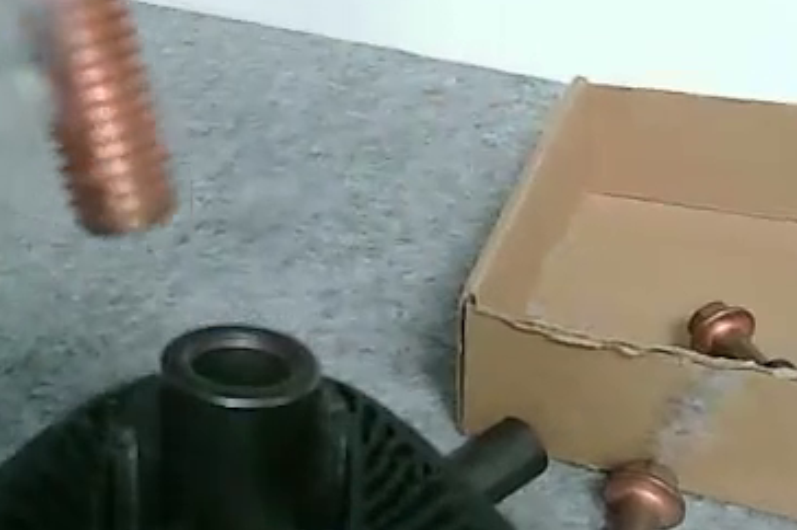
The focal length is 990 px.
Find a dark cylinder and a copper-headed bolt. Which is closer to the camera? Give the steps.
Dark cylinder: pixel (239, 395), depth: about 11.2 cm
Copper-headed bolt: pixel (642, 498), depth: about 25.6 cm
Depths: 11.2 < 25.6
Closer: dark cylinder
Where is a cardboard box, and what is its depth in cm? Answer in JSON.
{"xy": [657, 204], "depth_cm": 39.1}
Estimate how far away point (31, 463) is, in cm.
10.5
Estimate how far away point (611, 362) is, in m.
0.255
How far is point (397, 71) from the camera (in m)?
0.524
